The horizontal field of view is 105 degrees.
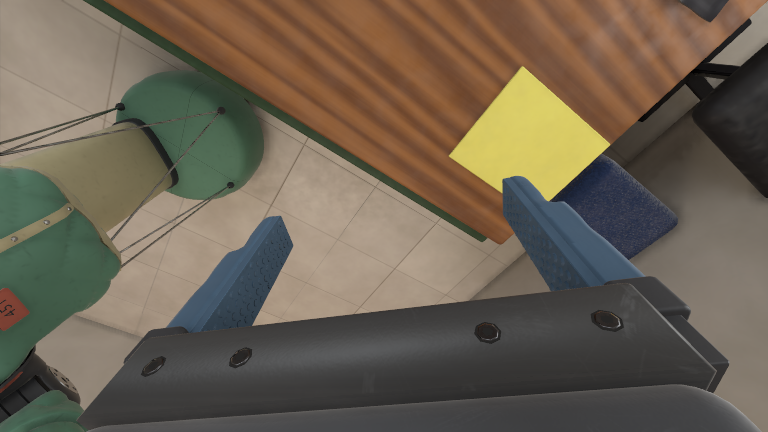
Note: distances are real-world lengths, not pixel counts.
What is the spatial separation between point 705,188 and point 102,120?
253.2 centimetres

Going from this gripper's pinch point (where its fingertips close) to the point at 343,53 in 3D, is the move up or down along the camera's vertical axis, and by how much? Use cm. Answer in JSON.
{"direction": "up", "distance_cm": 30.8}

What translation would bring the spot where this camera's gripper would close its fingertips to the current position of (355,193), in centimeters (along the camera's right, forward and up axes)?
(-15.1, 140.3, 11.6)

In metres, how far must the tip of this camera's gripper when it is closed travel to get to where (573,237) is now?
0.08

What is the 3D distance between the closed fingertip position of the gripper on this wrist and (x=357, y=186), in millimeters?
1397

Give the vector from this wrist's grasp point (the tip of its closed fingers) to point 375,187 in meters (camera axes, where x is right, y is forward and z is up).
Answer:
(-0.047, 1.385, 0.146)

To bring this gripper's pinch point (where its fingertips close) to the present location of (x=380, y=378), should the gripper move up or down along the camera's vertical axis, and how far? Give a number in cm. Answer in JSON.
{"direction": "down", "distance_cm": 2.9}

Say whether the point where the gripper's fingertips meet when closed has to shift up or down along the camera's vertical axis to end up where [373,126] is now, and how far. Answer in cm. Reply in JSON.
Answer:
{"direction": "up", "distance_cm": 19.1}

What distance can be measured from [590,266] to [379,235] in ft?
5.31

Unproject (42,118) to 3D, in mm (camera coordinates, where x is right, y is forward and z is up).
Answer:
(-1541, 1353, 440)

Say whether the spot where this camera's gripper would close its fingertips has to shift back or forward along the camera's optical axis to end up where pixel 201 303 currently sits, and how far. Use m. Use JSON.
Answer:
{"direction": "back", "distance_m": 0.051}

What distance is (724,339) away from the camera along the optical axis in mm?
910

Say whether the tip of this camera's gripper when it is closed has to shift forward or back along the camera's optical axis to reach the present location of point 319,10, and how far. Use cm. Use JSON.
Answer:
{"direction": "forward", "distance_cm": 38.1}

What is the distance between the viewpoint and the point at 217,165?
4.069 ft

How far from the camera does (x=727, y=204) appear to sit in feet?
3.48

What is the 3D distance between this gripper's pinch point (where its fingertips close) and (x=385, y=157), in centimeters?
54.1

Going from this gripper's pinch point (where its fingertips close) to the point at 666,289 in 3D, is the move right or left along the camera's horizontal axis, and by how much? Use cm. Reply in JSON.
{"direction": "right", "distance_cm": 6.2}

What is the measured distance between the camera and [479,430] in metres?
0.04

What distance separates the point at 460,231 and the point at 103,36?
5.921 feet

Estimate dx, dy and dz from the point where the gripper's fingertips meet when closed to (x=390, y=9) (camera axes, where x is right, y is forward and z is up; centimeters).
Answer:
(0.9, 38.0, 36.7)
